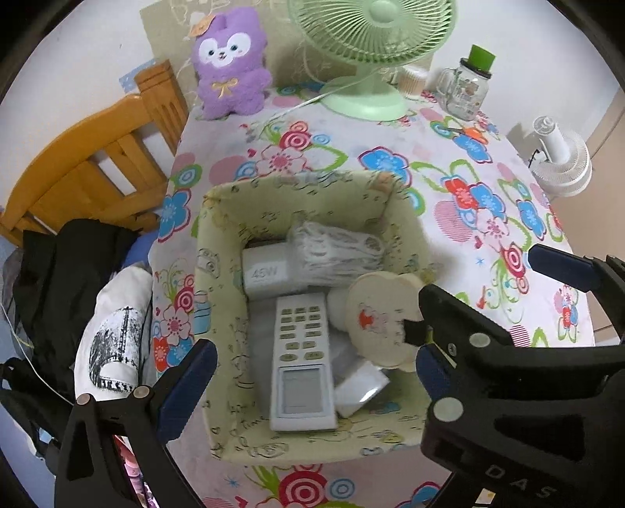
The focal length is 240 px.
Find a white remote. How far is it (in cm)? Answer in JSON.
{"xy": [302, 389], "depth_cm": 15.4}
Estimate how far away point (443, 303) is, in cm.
8.6
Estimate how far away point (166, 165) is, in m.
0.50
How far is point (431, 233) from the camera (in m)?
0.27
